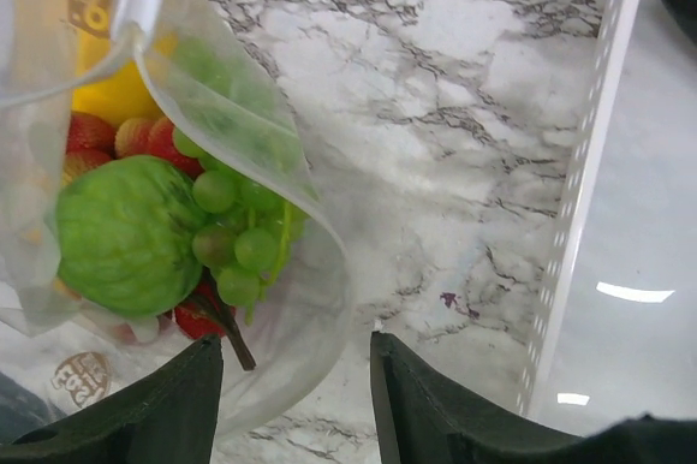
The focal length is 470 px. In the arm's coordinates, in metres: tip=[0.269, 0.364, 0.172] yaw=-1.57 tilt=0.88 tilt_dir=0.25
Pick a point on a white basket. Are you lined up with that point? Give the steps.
White basket: pixel (609, 348)
Where the gripper would land if it went straight down: (377, 308)
Error right in the image ~ 0.130 m
Error up in the image ~ -0.021 m
Image right, in the arm's axes = (cos(yaw), sin(yaw)) = (cos(-1.57), sin(-1.57)) = (0.001, -1.000)
Image up, in the arm's axes = (-sin(yaw), cos(yaw)) = (1.000, 0.001)
Move = error right * image right + error up * image up = 0.130 * (0.001, -1.000) + (-0.021) * (1.000, 0.001) = (-0.021, -0.130) m
New position = tip + move = (0.269, 0.364) + (-0.021, -0.130) = (0.248, 0.234) m
Length of the move = sqrt((-0.021)**2 + (-0.130)**2) = 0.132 m
Lined up (within 0.02 m)? 0.132 >= 0.02, so no
